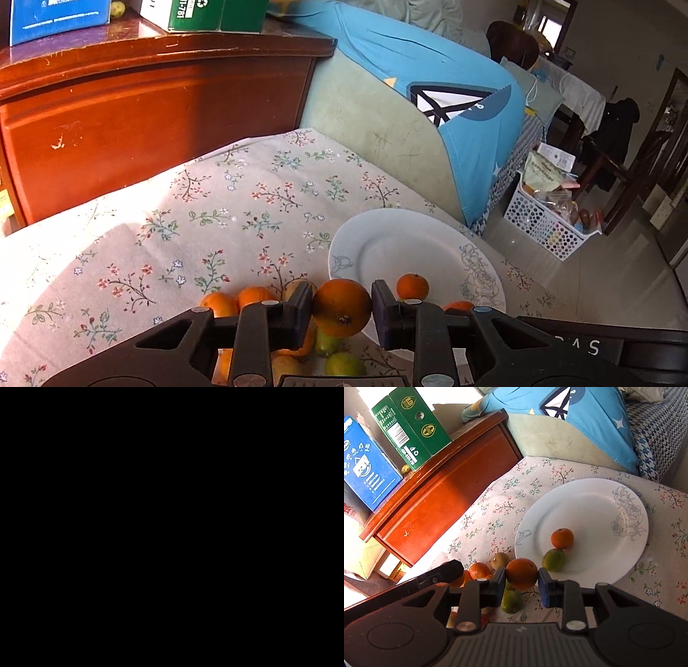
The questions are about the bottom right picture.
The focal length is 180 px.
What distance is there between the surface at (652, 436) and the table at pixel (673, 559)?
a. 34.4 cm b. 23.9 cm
a
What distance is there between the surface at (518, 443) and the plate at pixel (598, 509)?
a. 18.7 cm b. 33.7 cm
b
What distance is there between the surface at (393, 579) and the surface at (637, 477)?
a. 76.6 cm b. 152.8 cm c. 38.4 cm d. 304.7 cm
a
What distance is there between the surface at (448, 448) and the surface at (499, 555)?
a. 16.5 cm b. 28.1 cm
b
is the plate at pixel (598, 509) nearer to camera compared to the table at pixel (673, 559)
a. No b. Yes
a
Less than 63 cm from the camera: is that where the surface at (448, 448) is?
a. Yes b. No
a
